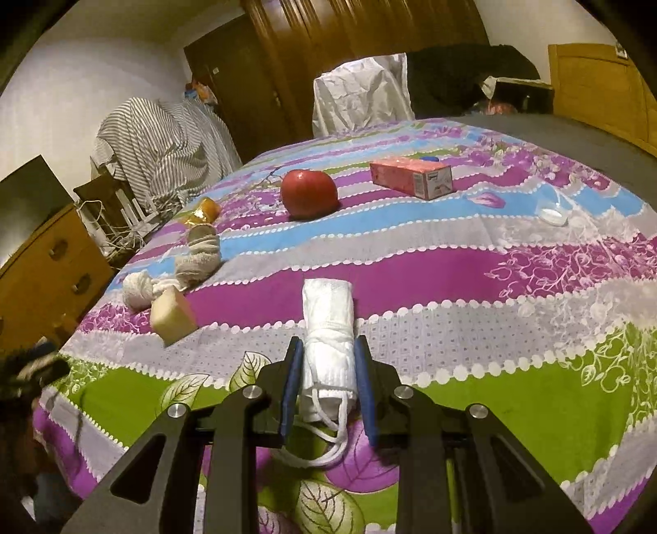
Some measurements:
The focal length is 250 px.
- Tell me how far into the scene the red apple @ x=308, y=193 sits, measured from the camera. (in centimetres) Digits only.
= 30.3
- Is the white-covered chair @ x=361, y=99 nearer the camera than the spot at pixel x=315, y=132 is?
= yes
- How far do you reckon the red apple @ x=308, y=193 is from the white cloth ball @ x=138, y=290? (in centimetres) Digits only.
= 23.8
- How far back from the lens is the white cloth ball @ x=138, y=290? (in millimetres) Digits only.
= 228
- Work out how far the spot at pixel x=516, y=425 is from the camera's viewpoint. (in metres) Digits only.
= 0.069
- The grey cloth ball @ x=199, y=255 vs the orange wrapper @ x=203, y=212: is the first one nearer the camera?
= yes
